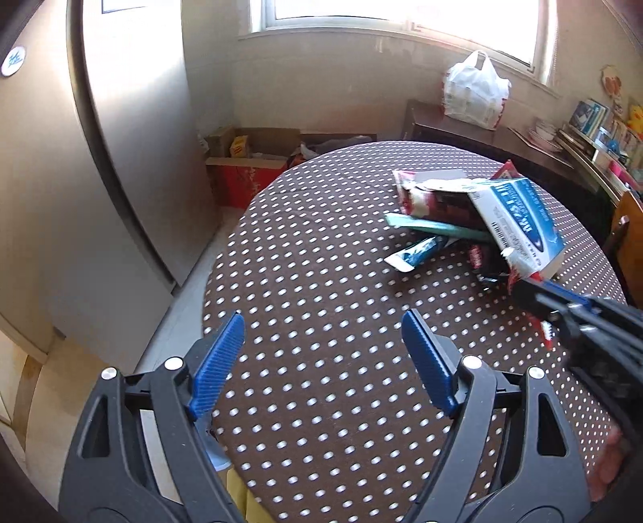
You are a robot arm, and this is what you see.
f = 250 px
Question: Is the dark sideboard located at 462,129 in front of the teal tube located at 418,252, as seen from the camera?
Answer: no

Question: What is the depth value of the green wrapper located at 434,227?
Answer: 20.3 cm

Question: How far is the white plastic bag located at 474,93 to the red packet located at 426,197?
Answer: 80.1 cm

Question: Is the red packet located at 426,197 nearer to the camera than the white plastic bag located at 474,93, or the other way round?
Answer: the red packet

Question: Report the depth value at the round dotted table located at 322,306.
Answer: 17.2 cm

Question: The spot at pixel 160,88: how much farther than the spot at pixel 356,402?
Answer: 43.4 cm

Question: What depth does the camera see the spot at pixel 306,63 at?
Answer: 87.5 cm

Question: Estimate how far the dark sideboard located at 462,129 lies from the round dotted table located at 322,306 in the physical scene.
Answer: 81.4 cm

